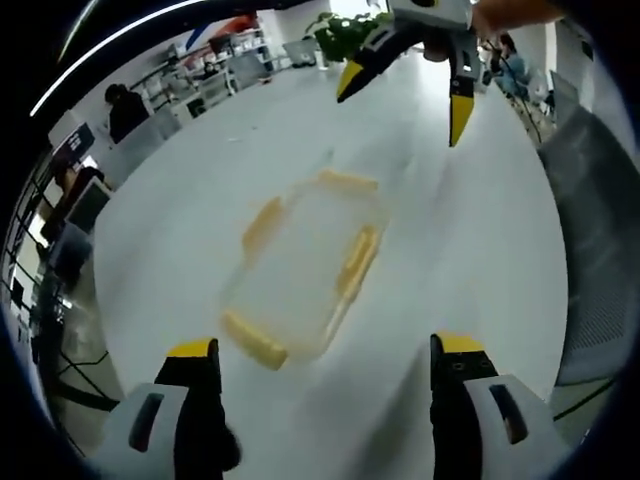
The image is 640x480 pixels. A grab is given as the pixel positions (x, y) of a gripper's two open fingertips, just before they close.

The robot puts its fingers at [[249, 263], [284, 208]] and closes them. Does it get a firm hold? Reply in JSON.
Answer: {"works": true}

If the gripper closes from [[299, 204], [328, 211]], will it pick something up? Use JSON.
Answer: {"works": false, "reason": "misses"}

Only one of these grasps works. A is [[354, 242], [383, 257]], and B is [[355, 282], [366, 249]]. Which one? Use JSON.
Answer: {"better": "A", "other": "too_narrow"}

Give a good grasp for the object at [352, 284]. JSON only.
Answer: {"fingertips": [[344, 255], [379, 271]]}

